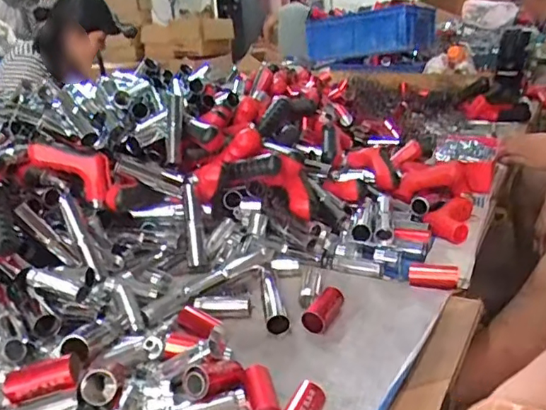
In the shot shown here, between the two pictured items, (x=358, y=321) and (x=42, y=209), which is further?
(x=42, y=209)

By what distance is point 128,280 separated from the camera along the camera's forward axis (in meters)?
0.718

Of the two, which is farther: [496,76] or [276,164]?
[496,76]

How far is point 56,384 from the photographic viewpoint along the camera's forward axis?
474 millimetres

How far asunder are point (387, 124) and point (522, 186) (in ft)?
1.118

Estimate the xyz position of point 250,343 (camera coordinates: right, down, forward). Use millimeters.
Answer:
(-26, 159, 610)

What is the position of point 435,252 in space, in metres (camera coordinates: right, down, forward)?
(0.230, 0.068, 0.754)

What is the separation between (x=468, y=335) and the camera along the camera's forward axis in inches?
23.97

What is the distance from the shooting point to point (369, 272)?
28.86 inches

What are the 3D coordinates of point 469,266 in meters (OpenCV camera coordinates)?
(0.273, 0.085, 0.739)

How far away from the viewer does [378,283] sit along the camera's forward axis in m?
0.722

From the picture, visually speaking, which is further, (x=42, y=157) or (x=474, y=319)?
(x=42, y=157)

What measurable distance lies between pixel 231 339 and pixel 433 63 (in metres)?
1.284

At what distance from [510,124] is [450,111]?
6.26 inches

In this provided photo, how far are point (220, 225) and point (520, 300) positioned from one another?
0.472 m

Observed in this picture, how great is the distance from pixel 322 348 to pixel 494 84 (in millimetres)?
1140

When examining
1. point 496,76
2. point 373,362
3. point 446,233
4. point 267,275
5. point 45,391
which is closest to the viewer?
point 45,391

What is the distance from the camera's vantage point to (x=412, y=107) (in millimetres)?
1520

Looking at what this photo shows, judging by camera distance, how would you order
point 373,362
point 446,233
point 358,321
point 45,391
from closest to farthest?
point 45,391 → point 373,362 → point 358,321 → point 446,233

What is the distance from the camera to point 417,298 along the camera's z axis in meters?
0.688

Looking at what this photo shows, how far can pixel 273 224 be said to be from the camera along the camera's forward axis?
0.817 meters

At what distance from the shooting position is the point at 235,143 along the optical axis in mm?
854

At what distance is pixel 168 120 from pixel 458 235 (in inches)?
19.10
